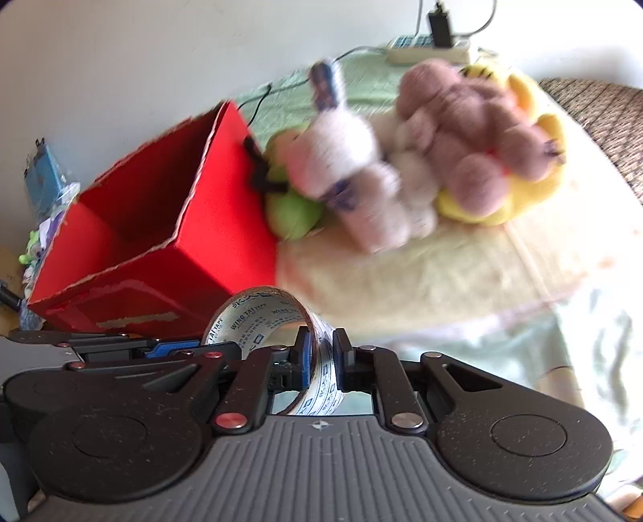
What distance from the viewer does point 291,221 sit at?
0.274 metres

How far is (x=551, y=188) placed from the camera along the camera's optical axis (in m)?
0.175

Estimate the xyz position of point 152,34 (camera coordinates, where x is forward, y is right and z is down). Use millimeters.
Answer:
(452, -389, -515)

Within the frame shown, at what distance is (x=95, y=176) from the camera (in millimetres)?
750

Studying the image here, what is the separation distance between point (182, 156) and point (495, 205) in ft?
1.053

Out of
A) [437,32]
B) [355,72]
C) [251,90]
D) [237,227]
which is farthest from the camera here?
[251,90]

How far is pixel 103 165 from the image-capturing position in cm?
72.4

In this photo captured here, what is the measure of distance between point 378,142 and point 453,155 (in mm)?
77

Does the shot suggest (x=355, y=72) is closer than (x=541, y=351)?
No

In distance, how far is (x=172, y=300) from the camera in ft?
0.676

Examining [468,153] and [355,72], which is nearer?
[468,153]

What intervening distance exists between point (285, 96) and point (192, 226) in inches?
18.04

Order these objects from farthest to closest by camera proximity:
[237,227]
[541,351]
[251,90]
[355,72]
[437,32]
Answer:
[251,90] → [355,72] → [437,32] → [237,227] → [541,351]

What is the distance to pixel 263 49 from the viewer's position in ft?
1.758

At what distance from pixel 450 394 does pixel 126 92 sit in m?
0.866

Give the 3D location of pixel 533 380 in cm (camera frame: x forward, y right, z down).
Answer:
(15.7, 14.5, 8.3)

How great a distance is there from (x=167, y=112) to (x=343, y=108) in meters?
0.644

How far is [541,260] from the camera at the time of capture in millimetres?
200

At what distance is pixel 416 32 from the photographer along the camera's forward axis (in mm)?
501

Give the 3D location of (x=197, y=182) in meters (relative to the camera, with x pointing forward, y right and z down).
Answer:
(0.187, -0.086, -0.053)

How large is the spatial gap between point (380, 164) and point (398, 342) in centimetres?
13.0

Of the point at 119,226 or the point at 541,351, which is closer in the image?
the point at 541,351

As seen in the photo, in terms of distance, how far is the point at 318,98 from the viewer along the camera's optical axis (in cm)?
23.2
